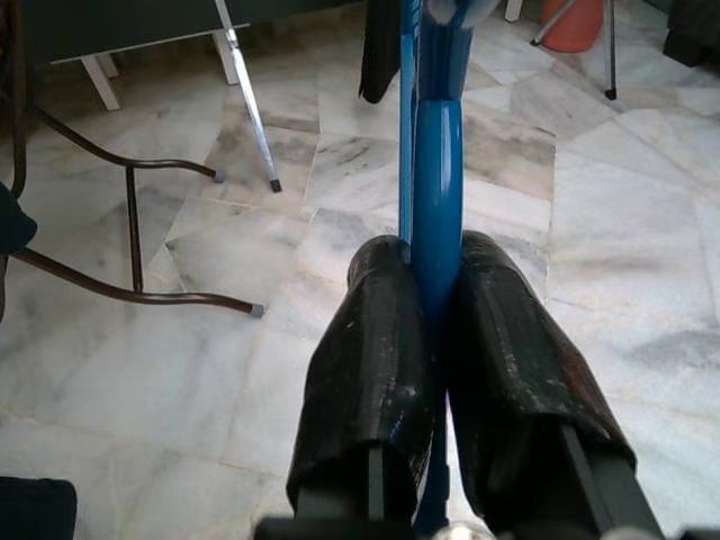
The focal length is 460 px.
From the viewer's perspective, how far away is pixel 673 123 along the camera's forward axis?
4.249 ft

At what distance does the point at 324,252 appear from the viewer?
1032mm

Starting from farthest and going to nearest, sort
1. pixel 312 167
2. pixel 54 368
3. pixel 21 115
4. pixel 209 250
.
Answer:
1. pixel 312 167
2. pixel 209 250
3. pixel 54 368
4. pixel 21 115

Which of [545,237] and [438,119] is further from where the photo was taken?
[545,237]

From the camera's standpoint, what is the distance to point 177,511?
0.714 meters

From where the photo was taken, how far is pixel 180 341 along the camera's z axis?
2.955ft

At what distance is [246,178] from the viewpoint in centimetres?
121.1

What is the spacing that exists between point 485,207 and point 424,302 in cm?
107.5

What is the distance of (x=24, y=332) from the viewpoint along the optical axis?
0.930m

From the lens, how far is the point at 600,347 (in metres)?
0.858

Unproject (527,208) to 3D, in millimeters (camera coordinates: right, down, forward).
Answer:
(399, -137, 1096)

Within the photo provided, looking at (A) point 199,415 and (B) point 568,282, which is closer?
(A) point 199,415

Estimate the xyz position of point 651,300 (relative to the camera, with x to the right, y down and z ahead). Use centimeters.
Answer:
(58.7, 7.1, 91.8)

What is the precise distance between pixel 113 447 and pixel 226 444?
20.1 cm

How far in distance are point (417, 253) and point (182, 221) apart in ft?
3.721

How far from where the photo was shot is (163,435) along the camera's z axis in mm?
790

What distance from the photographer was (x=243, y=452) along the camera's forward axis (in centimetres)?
76.3

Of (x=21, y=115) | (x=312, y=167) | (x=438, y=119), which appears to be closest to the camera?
(x=438, y=119)

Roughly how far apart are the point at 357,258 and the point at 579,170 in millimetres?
1250

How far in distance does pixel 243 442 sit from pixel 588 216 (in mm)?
896

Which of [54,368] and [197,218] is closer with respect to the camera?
[54,368]

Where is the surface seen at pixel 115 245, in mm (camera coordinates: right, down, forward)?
(-576, -47, 1070)

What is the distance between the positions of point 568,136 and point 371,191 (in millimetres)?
592
